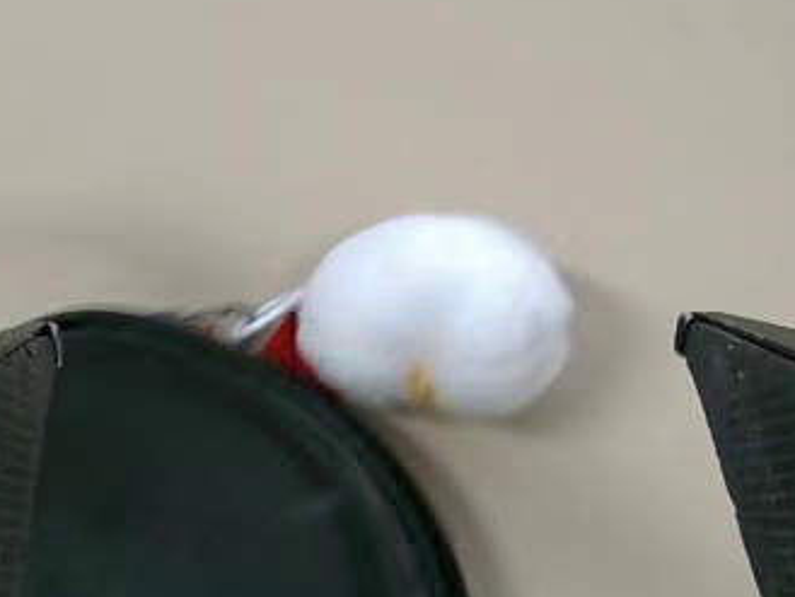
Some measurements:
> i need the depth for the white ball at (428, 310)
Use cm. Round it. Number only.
22
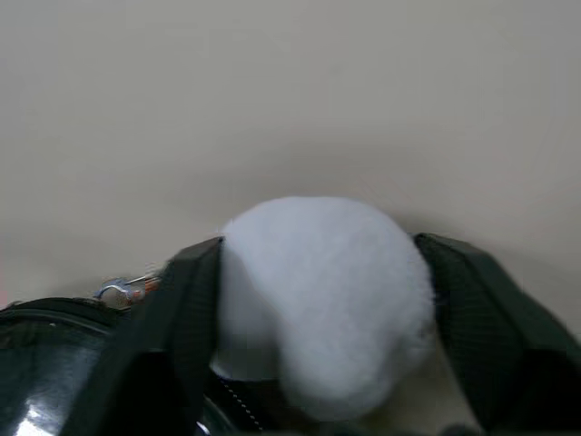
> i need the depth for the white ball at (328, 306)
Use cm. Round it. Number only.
8
